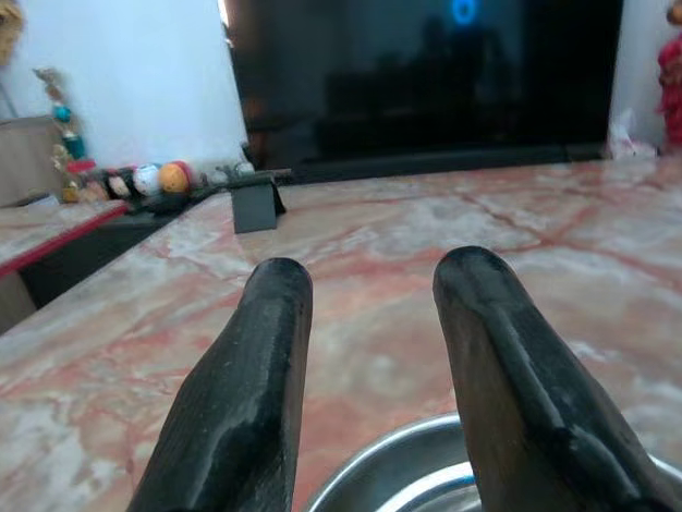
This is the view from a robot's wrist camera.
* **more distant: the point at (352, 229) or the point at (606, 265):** the point at (352, 229)
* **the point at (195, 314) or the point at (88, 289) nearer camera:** the point at (195, 314)
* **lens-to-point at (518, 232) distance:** 51.2 cm
